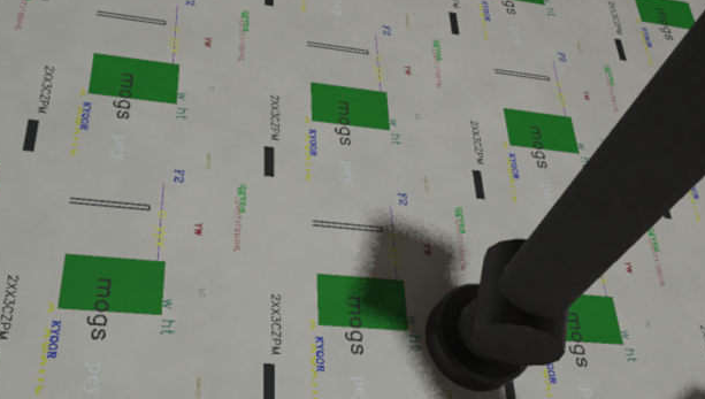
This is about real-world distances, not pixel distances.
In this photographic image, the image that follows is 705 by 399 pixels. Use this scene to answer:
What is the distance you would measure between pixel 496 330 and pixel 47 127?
0.47 m

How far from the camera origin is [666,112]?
0.43 metres

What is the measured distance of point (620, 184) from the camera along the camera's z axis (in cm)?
48.1

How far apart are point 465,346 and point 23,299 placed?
405 millimetres

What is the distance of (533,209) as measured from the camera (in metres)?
0.87

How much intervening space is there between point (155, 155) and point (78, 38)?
167mm

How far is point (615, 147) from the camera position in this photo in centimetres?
47.6

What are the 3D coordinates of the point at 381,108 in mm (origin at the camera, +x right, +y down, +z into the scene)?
(33, -104, 879)

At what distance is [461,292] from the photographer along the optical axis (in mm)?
746

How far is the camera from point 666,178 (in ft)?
1.51

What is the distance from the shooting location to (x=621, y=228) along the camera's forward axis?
1.665 ft

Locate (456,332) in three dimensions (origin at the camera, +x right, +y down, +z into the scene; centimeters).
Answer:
(9.8, 12.6, 72.2)

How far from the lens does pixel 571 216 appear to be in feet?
1.75

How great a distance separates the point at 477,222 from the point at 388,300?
149 millimetres

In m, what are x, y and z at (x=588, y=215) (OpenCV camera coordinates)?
(0.156, 0.011, 0.515)

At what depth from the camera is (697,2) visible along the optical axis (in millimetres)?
1150
